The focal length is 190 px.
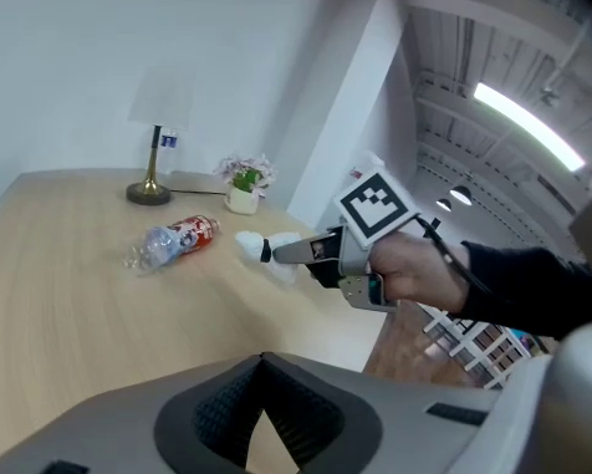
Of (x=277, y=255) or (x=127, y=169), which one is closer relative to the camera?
(x=277, y=255)

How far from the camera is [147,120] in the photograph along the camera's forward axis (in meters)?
0.32

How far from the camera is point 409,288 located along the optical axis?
0.20 meters

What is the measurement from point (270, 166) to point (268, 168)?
0.57 inches

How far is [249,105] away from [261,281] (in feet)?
3.12

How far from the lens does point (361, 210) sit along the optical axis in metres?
0.20

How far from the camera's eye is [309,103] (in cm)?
106.4

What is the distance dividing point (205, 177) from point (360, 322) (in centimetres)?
87.5

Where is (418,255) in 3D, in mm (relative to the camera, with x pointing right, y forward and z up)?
(131, 189, -17)

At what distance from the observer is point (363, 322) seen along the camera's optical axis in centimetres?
38.0

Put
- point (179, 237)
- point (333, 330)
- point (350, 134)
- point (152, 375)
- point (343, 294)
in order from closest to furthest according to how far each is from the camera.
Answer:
1. point (152, 375)
2. point (343, 294)
3. point (179, 237)
4. point (333, 330)
5. point (350, 134)

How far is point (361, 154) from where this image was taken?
162.3cm

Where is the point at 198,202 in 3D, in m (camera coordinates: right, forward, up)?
(-0.309, 0.553, 0.120)

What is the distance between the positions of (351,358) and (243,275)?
0.797 feet

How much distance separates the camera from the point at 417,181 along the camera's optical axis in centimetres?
502.7

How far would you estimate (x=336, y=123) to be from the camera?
111.7 cm

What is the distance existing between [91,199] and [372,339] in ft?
2.42

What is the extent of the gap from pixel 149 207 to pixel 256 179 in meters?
0.31

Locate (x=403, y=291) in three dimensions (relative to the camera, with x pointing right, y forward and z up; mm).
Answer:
(125, 202, -59)

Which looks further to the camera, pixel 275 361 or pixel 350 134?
pixel 350 134

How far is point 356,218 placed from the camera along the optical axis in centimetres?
19.9

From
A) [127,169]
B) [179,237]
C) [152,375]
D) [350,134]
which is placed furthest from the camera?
[350,134]

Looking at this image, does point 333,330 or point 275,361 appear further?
point 333,330
